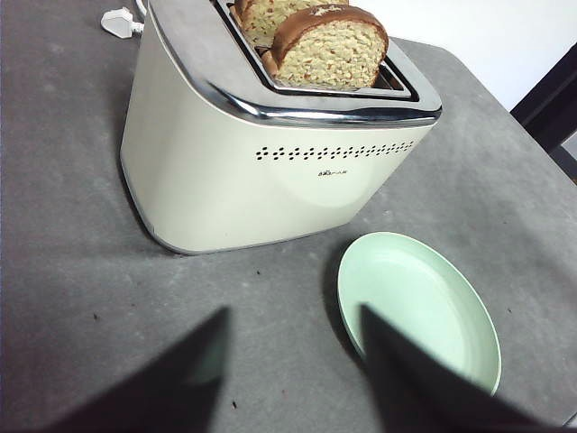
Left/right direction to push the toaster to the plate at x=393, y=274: right.
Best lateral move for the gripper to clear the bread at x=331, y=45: left.
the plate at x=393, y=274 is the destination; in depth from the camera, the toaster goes farther
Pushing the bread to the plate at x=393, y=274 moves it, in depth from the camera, farther
